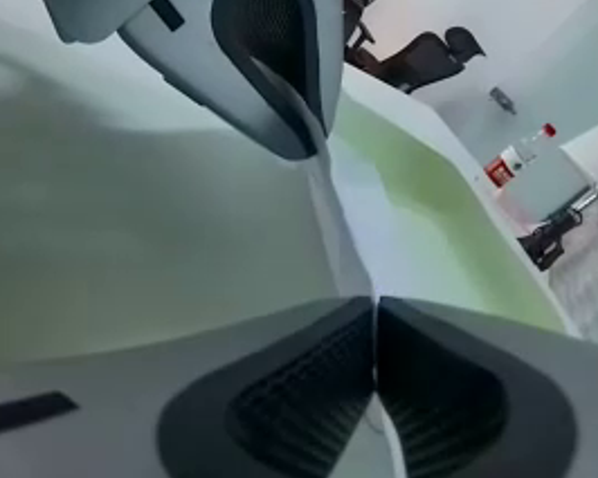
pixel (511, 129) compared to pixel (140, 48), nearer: pixel (140, 48)
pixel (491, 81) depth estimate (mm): 1592
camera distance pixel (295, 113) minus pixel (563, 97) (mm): -1203
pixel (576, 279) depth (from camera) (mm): 546
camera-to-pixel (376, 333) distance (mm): 111
